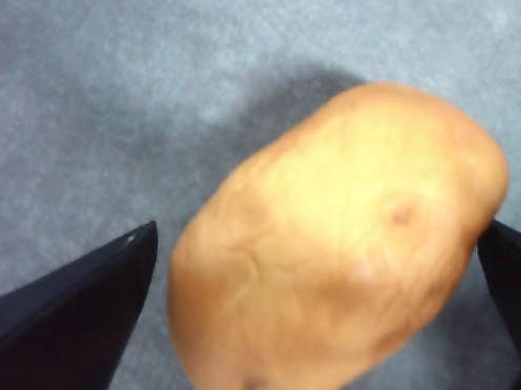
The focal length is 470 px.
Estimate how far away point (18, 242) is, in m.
0.159
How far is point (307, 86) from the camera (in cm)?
16.5
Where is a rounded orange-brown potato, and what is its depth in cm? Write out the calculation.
Position in the image: (338, 233)
Opposite edges: (178, 357), (488, 134)
Size in pixels = sqrt((488 - 178)^2 + (357 - 134)^2) = 382 px
Actual size: about 9.3 cm
Depth = focal length * actual size / size in pixels = 470 * 9.3 / 382 = 11.4 cm
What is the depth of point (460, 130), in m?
0.119
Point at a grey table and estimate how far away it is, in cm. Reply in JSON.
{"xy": [186, 13], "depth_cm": 16.8}
